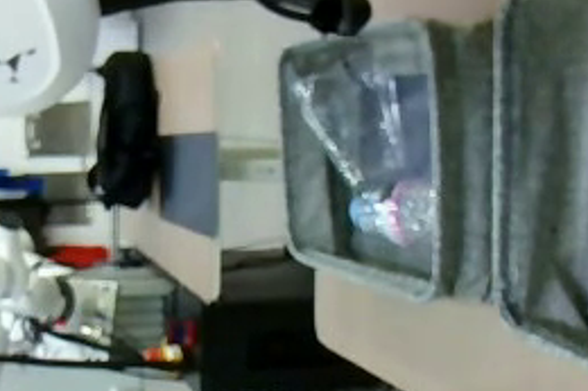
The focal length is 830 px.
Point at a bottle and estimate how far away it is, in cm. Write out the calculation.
Position in the image: (401, 218)
Endpoints: (389, 194), (404, 246)
Span in the image = sqrt((404 - 389)**2 + (246 - 194)**2) = 54 px
Actual span ~ 4.6 cm
Depth = focal length * actual span / span in the image = 830 * 4.6 / 54 = 70.7 cm
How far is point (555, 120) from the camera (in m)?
0.50
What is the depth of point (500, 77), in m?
0.48
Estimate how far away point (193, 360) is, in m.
2.03
